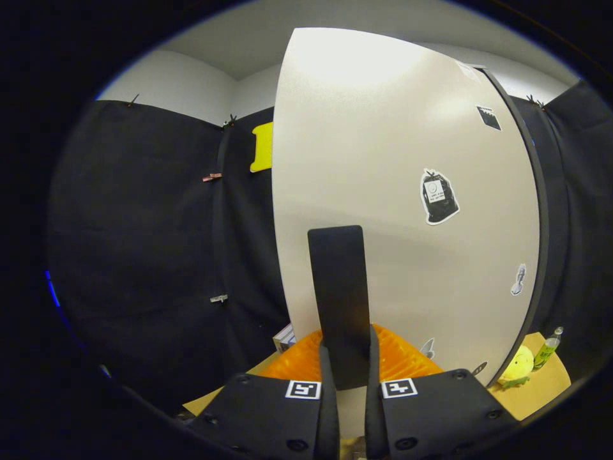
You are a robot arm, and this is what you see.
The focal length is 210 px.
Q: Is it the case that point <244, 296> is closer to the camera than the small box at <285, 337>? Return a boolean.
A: False
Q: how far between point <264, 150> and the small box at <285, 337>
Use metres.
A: 0.959
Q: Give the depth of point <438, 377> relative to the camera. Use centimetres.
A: 5.3
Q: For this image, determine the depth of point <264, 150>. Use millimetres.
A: 1009
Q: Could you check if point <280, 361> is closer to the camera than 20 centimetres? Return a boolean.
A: True
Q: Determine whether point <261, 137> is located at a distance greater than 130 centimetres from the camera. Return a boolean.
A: False
